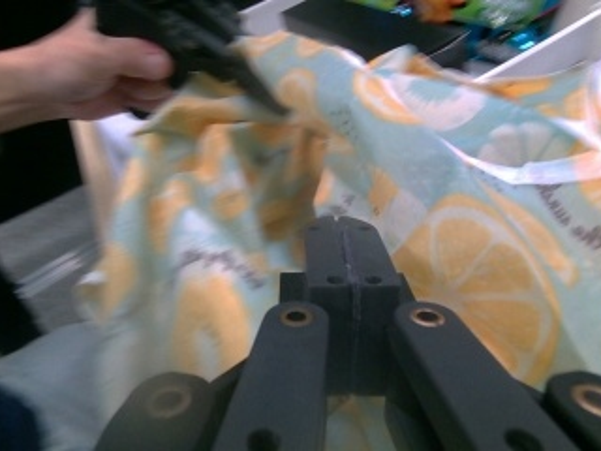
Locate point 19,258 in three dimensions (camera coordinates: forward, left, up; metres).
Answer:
(1.473, 1.019, -0.119)

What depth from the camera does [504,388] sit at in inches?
2.17

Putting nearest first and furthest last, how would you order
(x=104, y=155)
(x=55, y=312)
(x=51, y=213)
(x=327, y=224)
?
1. (x=327, y=224)
2. (x=104, y=155)
3. (x=55, y=312)
4. (x=51, y=213)

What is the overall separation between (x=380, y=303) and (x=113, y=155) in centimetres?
38.8

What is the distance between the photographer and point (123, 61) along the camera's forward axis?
240 millimetres

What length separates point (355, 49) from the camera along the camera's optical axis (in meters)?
0.295

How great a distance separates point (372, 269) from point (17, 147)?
1.620m

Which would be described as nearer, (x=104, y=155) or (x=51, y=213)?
(x=104, y=155)

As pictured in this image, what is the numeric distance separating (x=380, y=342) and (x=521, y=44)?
29.9 centimetres

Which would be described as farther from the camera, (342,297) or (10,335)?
(10,335)

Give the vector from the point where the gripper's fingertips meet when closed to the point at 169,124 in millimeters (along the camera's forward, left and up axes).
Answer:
(92, 74, 57)

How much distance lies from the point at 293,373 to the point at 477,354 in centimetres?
2.8

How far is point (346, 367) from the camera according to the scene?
0.268 ft

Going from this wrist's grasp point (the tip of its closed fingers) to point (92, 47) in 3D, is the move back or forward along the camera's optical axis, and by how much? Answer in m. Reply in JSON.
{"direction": "forward", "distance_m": 0.129}

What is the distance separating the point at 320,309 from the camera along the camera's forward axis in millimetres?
74

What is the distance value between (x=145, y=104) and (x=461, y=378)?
29.3 centimetres

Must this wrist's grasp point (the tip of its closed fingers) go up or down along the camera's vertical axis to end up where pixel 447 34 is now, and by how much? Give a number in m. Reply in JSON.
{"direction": "up", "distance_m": 0.131}

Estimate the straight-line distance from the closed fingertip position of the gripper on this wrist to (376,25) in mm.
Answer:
250

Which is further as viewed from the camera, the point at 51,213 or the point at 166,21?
the point at 51,213

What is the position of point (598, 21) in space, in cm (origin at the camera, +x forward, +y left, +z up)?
(28.1, -20.7, 14.2)

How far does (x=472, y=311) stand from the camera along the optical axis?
0.394 ft

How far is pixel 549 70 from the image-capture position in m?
0.284

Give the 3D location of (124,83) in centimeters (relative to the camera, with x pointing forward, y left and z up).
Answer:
(27.9, 12.0, 9.7)

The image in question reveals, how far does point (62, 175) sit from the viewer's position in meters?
1.457

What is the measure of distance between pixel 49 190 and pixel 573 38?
5.296ft

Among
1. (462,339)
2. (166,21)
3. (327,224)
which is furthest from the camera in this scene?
(166,21)

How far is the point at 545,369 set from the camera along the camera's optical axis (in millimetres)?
105
